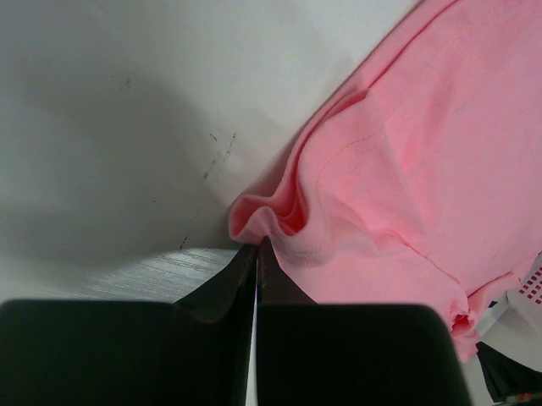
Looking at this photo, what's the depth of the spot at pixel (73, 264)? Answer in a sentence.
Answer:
The spot at pixel (73, 264) is at a depth of 10.6 cm.
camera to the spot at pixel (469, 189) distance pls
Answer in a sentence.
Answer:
Looking through the camera, the spot at pixel (469, 189) is about 25.4 cm away.
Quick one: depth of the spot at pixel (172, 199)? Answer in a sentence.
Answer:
The z-distance from the camera to the spot at pixel (172, 199) is 11.5 cm.
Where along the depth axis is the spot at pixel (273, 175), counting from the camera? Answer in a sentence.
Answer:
Measured from the camera, the spot at pixel (273, 175) is 13.5 cm away.
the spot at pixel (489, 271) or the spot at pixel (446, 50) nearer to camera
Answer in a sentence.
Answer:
Between the spot at pixel (489, 271) and the spot at pixel (446, 50), the one that comes first in depth is the spot at pixel (446, 50).
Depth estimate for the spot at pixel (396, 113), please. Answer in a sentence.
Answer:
The distance from the camera to the spot at pixel (396, 113) comes out to 15.8 cm.
